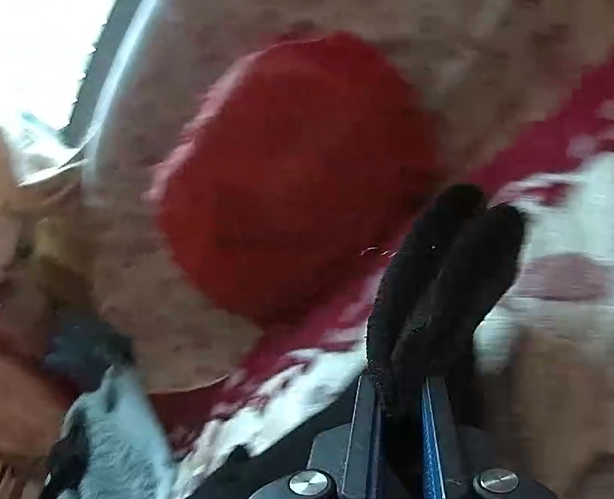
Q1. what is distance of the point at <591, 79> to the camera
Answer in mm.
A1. Depth: 258 millimeters.

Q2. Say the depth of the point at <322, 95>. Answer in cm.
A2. Roughly 47.6 centimeters from the viewpoint.

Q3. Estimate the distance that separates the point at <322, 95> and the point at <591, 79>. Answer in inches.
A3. Around 11.1 inches.

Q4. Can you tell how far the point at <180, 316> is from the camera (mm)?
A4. The camera is 917 millimeters from the point at <180, 316>.

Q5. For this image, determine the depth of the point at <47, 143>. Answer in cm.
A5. Approximately 122.7 centimeters.

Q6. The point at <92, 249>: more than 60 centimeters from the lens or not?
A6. Yes

